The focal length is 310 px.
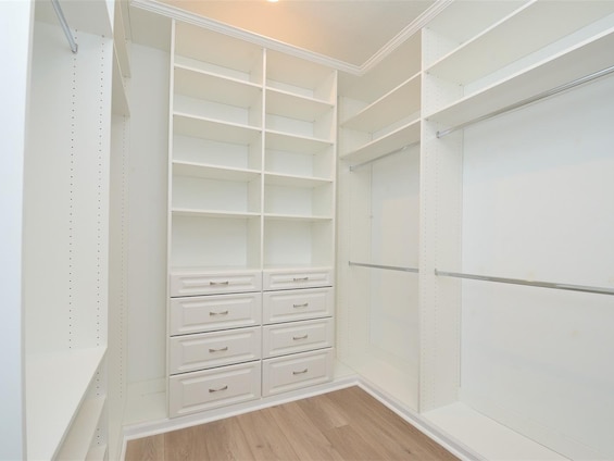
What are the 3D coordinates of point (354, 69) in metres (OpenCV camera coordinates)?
(0.37, -1.26, 2.38)

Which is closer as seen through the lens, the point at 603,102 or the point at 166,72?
the point at 603,102

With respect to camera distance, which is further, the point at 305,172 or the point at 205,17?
the point at 305,172

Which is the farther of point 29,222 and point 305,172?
point 305,172

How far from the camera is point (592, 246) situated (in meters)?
1.39

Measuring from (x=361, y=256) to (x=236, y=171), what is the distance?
1.38 meters

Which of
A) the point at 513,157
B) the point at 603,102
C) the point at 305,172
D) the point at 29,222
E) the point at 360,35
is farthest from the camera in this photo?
the point at 305,172

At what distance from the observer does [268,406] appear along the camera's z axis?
202 centimetres

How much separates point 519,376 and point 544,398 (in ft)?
0.45

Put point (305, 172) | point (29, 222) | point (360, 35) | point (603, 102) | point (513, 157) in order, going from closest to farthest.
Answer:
point (29, 222) < point (603, 102) < point (513, 157) < point (360, 35) < point (305, 172)

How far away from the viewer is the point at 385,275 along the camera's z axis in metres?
2.68

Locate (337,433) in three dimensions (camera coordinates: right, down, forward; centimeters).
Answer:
(18, 116, 175)

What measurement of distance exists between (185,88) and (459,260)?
2.18 meters

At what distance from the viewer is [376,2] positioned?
1830mm

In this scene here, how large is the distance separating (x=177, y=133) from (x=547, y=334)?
8.33 ft

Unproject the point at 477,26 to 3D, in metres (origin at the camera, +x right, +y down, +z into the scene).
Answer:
(1.02, -1.22, 1.81)

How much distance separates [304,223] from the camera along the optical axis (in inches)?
104

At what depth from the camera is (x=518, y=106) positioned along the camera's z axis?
1536 millimetres

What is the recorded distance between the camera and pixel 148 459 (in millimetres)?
1550

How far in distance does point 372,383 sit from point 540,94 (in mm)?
2040

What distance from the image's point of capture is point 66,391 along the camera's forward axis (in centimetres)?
80

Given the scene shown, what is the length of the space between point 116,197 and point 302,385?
1.77m

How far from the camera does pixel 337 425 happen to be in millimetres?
1817
